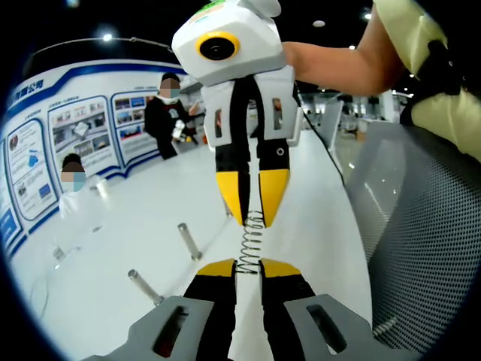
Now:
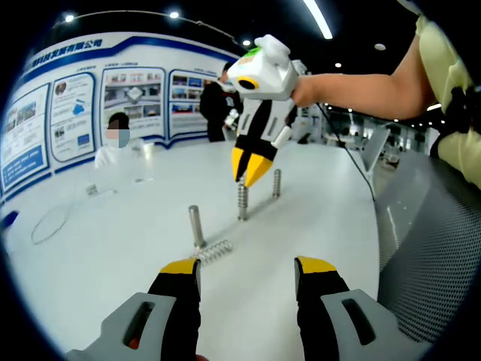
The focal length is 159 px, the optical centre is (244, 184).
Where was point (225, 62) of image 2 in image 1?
[163, 73]
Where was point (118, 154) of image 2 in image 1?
[77, 199]
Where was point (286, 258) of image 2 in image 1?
[255, 296]
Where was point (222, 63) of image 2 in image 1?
[160, 75]
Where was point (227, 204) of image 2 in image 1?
[180, 239]
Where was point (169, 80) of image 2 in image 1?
[112, 106]
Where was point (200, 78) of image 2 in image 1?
[141, 96]
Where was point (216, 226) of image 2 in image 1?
[173, 272]
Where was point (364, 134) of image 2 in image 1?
[317, 111]
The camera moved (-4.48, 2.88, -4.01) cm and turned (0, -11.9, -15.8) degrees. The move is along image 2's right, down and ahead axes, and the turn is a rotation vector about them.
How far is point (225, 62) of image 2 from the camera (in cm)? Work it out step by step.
In image 1: (163, 73)
Lens distortion: too large to triangulate
Estimated depth ~ 233.8 cm
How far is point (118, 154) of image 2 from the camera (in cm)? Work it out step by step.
In image 1: (77, 199)
Lens distortion: too large to triangulate
Estimated depth ~ 92.7 cm
